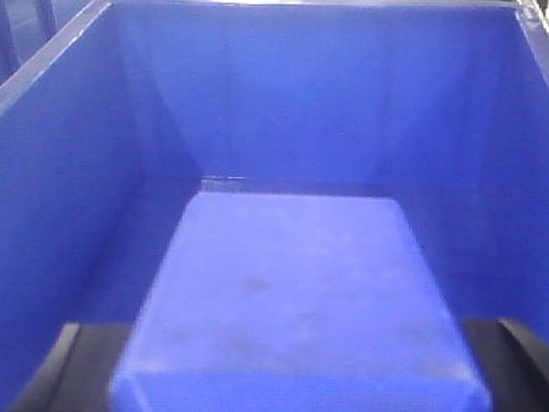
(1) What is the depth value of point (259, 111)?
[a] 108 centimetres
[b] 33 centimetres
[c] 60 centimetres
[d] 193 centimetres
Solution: c
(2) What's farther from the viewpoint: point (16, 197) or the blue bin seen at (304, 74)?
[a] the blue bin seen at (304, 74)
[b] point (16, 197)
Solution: a
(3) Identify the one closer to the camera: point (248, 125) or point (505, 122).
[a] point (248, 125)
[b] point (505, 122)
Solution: b
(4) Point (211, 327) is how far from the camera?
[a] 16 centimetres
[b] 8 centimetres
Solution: b
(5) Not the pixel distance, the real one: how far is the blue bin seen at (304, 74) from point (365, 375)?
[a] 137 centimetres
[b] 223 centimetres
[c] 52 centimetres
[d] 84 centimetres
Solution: c
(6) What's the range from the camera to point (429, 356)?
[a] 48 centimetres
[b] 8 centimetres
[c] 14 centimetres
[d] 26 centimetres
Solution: b
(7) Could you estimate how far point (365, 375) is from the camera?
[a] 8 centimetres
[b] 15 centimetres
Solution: a
